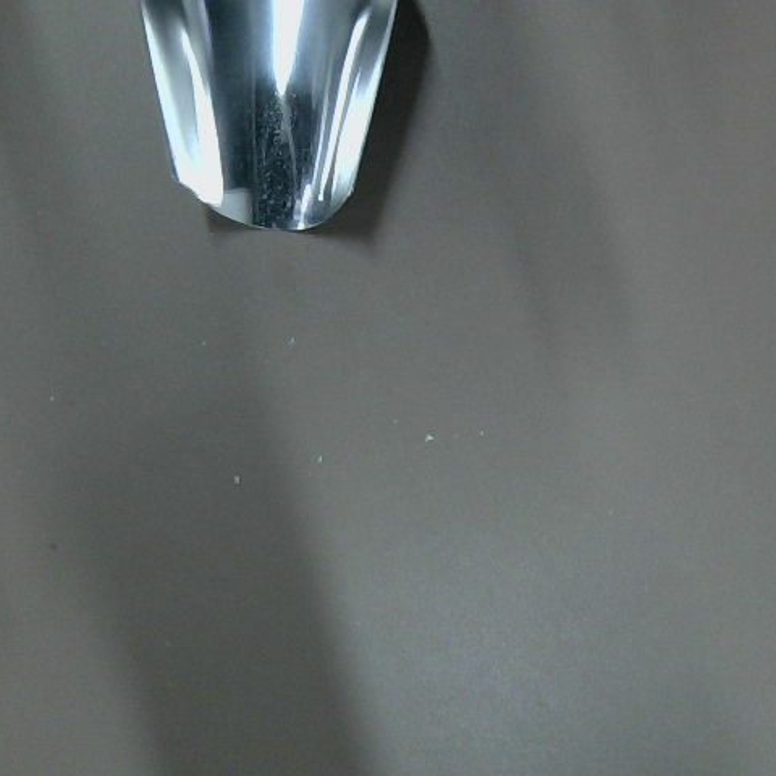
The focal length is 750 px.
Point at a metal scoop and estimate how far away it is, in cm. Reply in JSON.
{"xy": [265, 81], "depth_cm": 28.4}
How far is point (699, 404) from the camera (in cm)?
31.6
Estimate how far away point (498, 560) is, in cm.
31.7
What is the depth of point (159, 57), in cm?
27.6
